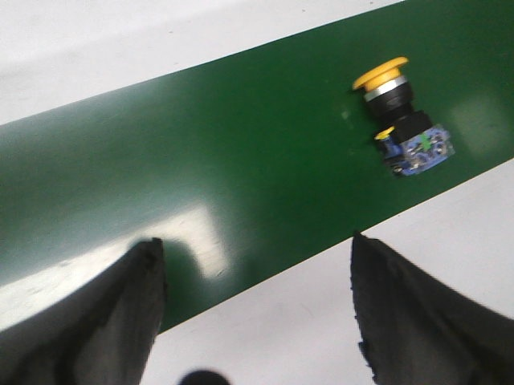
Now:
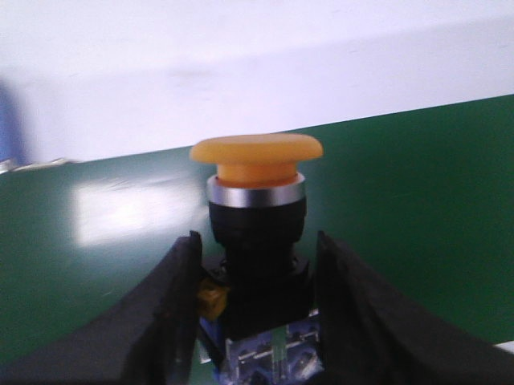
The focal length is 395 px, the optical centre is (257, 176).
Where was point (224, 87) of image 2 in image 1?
[32, 80]
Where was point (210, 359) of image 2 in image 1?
on the gripper
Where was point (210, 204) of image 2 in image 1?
moved
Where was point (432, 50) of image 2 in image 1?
[230, 16]
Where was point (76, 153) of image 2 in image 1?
out of view
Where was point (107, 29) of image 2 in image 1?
out of view
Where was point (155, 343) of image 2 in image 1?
on the gripper
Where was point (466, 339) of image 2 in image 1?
on the gripper
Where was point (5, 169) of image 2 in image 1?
out of view
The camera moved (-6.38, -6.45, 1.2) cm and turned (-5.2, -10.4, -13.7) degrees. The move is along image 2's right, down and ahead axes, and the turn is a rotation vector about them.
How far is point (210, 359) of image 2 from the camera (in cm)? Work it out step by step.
In image 1: it moves with the camera, so can't triangulate
Depth ≈ 5.6 cm
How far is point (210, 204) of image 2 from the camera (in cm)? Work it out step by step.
In image 1: it moved, so can't triangulate
Depth ≈ 10.8 cm
